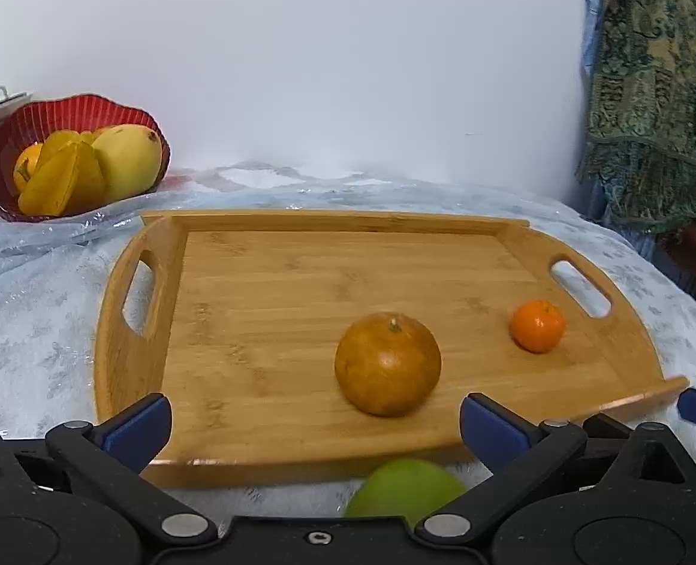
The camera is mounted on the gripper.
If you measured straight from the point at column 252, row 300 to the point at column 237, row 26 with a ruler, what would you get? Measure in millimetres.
462
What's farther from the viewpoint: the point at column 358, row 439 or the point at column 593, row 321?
point at column 593, row 321
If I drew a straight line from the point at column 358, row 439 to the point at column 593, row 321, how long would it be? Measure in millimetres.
231
